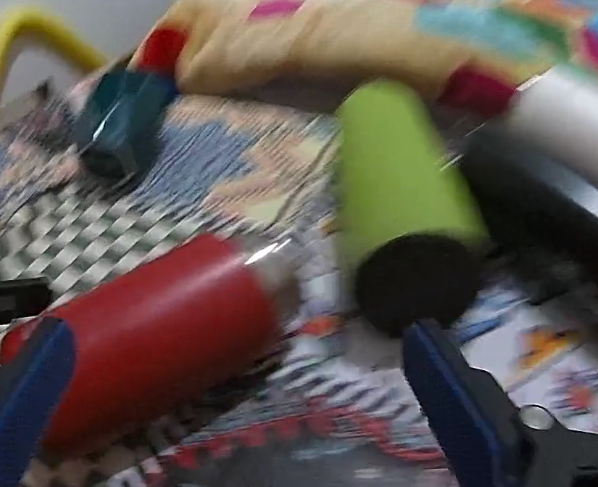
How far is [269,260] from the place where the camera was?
0.183 metres

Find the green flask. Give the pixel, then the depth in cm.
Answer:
(402, 191), 19.7 cm

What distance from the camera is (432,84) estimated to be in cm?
51.0

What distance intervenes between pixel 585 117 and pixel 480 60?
30.7 cm

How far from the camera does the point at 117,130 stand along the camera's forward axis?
0.960ft

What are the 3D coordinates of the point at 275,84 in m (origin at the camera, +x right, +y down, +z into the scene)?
(-0.031, -0.227, 0.616)

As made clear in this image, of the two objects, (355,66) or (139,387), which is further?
(355,66)

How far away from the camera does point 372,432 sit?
17.6cm

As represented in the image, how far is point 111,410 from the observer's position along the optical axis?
0.145 metres

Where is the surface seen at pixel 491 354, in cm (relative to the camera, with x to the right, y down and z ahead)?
(9.5, 5.5, 20.1)

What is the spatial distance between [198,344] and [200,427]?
48 millimetres

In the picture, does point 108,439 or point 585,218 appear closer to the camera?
point 108,439

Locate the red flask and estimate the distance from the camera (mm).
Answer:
(156,343), 152 mm

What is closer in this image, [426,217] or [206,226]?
[426,217]

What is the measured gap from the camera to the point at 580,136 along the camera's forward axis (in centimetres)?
22.4

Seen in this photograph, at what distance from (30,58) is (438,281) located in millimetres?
1398

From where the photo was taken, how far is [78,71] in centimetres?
130.8

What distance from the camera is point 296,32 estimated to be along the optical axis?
1.811ft

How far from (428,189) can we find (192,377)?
0.127 metres
